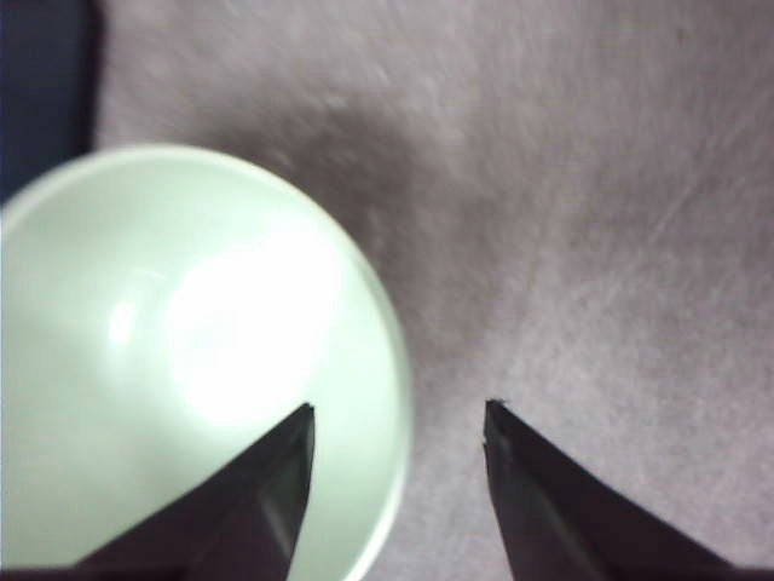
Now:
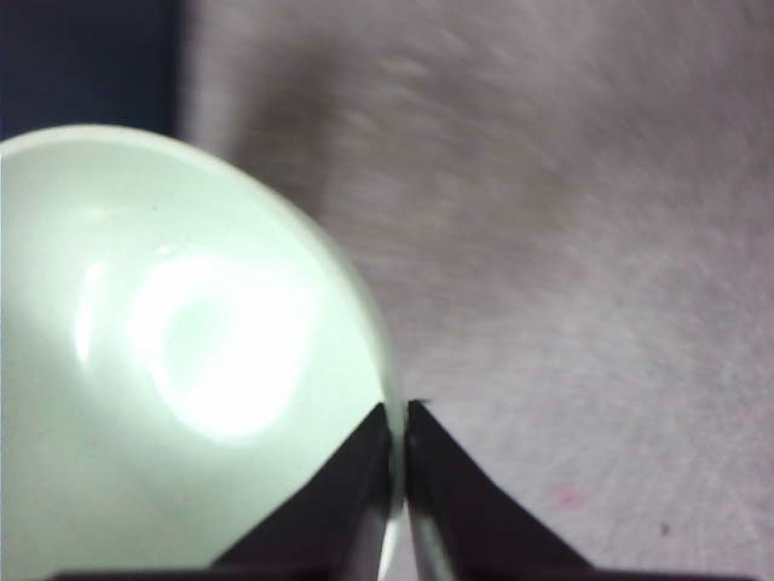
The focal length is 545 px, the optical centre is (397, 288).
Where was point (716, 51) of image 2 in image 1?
[648, 63]
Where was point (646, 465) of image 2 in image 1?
hidden
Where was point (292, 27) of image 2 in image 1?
[202, 62]
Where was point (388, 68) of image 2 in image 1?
[305, 99]
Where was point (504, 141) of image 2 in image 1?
[433, 169]
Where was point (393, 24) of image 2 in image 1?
[308, 54]
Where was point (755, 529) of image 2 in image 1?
out of view
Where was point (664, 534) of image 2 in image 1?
out of view
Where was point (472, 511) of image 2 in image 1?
on the gripper
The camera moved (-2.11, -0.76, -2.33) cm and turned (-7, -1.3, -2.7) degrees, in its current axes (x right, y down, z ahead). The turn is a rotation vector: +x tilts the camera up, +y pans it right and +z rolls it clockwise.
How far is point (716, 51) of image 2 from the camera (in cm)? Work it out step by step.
In image 1: (648, 63)
Lens distortion: small
Corrected for the turn = (648, 63) rotated by (7, 1.3, 2.7) degrees = (692, -9)
Disparity in y = -9 - 51 = -60 px
Pixels from centre = -9 - 288 = -297 px
Depth = (focal length × move down - pixels from centre × move ahead) / disparity = (545 × (-0.76) - (-297) × (-2.33)) / (-60) = (-414.2 - 692.01) / (-60) = -1106.21 / (-60) = 18.4 cm
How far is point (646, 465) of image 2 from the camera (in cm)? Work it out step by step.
In image 1: hidden, so can't triangulate
Estimated depth ≈ 20.9 cm
